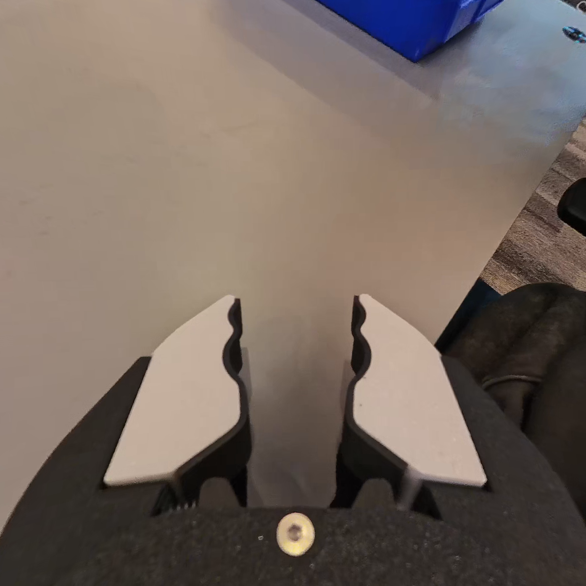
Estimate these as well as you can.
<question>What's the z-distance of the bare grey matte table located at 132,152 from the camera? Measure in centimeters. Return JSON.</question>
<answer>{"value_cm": 21.7}</answer>
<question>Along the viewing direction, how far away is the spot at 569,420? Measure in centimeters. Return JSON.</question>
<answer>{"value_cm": 19.0}</answer>
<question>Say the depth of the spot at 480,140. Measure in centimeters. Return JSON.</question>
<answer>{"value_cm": 28.1}</answer>
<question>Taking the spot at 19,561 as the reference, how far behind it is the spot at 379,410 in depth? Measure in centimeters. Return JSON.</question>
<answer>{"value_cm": 2.6}</answer>
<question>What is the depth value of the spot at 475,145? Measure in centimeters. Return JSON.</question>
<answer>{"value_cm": 27.7}</answer>
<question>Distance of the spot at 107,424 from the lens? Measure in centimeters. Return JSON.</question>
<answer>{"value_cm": 6.9}</answer>
